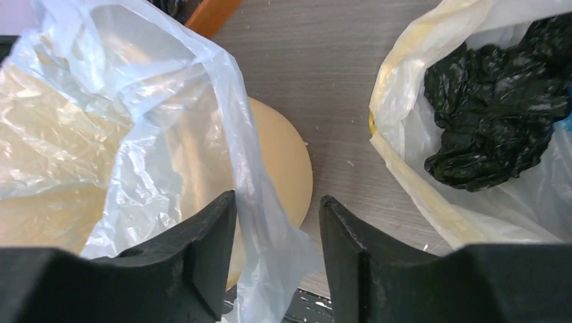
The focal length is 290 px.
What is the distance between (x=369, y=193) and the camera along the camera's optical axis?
1.143 feet

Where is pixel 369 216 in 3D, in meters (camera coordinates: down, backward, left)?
(0.066, -0.349, -0.100)

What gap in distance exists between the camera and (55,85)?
219 millimetres

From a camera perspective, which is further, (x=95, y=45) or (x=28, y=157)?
(x=28, y=157)

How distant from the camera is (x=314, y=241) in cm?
38.0

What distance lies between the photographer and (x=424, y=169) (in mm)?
313

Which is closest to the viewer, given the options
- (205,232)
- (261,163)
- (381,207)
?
(205,232)

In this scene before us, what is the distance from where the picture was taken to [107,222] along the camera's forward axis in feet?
0.524

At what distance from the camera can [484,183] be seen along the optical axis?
0.264 metres

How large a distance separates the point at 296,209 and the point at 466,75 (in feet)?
0.701

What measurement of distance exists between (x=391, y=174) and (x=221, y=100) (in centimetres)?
25.2

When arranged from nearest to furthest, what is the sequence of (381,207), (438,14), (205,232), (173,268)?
(173,268) < (205,232) < (438,14) < (381,207)

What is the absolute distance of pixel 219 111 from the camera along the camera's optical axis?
15.2 cm

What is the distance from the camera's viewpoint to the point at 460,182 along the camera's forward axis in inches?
10.41

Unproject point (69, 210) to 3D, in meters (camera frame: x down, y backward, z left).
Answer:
(0.045, -0.267, 0.202)

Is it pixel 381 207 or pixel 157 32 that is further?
pixel 381 207

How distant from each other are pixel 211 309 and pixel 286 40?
35.8cm

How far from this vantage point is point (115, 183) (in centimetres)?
15.7

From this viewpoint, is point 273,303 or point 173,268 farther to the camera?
point 273,303

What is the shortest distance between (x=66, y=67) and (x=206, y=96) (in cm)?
12.8

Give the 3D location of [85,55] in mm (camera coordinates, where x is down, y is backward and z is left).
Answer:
(-60, -164, 114)

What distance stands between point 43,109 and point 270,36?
0.891 ft

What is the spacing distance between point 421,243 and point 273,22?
33.4cm
